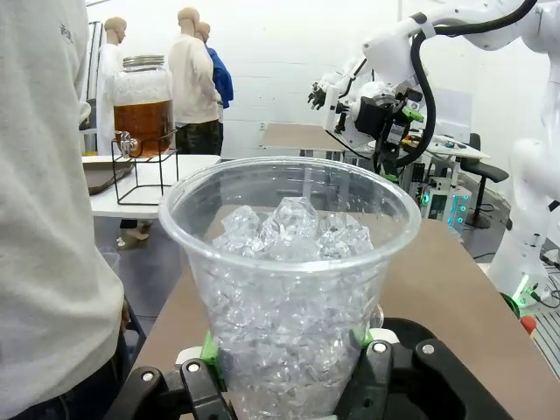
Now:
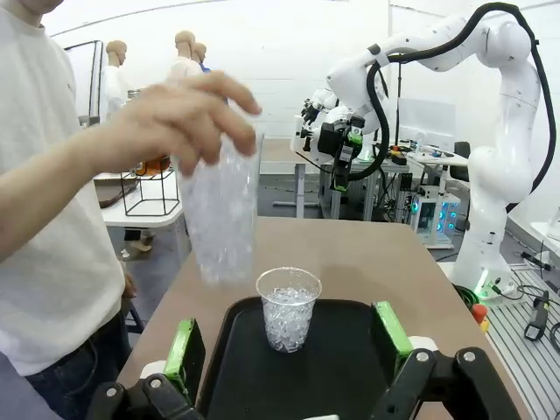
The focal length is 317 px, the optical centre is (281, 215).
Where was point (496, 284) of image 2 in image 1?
[534, 290]
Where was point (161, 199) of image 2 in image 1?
[159, 185]
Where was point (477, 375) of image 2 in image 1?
on the gripper
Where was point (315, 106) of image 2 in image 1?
[325, 89]
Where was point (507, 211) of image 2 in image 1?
[551, 210]
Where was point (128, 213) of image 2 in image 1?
[120, 202]
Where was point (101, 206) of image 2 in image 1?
[91, 194]
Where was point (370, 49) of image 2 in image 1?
[414, 17]
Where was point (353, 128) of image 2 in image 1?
[410, 102]
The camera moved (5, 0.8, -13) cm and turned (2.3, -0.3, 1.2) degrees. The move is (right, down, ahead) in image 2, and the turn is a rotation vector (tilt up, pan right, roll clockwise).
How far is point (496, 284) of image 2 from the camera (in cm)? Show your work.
Same point in image 1: (534, 290)
Lens distortion: too large to triangulate
Estimated depth ≈ 72.2 cm
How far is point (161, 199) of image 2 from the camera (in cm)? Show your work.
Same point in image 1: (159, 185)
Lens distortion: too large to triangulate
Estimated depth ≈ 100.8 cm
